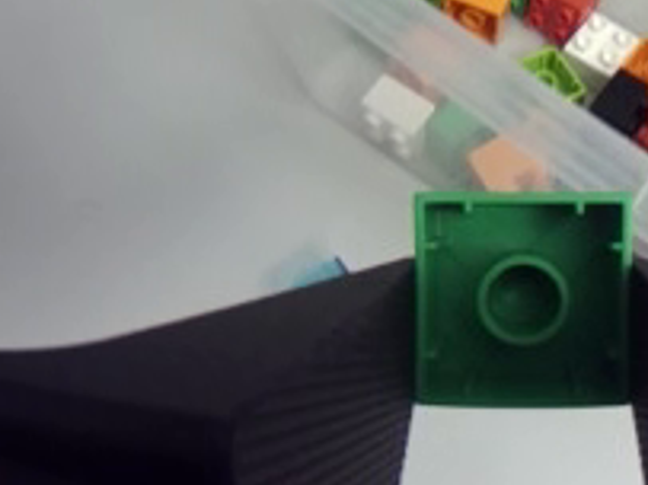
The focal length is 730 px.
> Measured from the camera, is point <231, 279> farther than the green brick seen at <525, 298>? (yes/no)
Yes.
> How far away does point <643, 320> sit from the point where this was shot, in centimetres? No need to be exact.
8 cm.
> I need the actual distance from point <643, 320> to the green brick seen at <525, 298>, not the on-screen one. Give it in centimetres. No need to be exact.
2 cm.
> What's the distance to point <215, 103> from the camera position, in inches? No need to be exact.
15 in.
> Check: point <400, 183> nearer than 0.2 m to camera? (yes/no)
No.
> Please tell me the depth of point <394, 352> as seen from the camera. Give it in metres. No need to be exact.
0.09 m.
